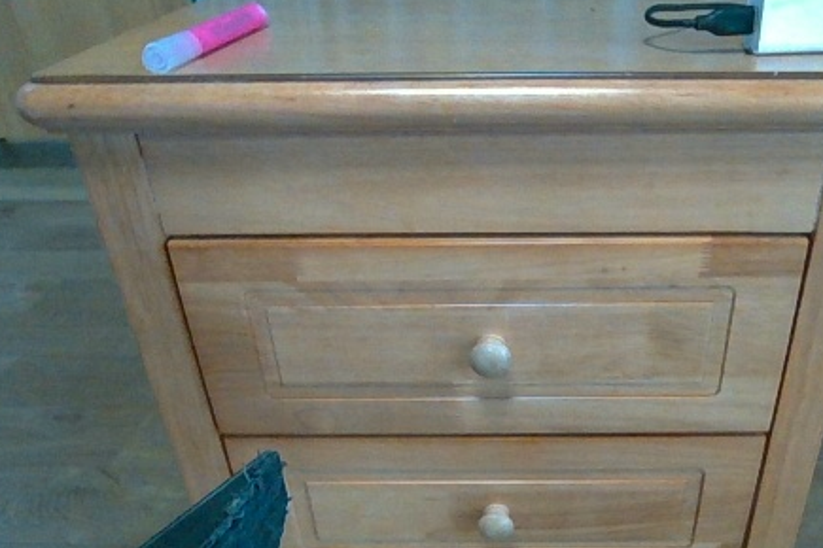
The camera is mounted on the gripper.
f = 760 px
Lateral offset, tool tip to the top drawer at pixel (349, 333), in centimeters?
Close to 11.4 centimeters to the left.
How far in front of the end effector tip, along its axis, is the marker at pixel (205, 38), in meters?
Close to 0.362 meters.
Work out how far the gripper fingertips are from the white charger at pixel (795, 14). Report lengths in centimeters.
39.2 centimeters, roughly.
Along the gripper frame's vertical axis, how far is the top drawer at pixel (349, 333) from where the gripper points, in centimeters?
The gripper should go 18.2 centimeters down.
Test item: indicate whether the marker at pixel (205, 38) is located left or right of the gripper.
Pretty sure it's left.
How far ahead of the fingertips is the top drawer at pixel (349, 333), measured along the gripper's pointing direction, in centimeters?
32.0 centimeters.
